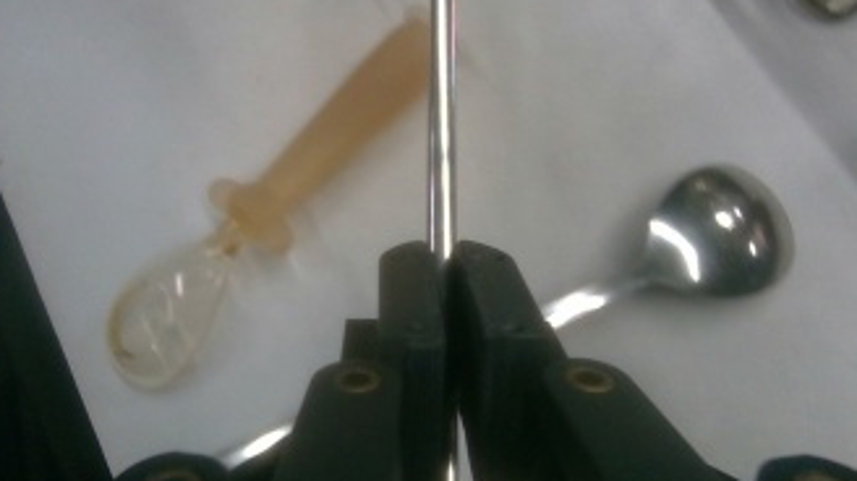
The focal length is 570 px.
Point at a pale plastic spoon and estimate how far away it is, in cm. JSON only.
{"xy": [165, 307], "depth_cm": 14.0}
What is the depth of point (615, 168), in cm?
16.6
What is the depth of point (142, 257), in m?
0.158
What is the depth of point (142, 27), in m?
0.176
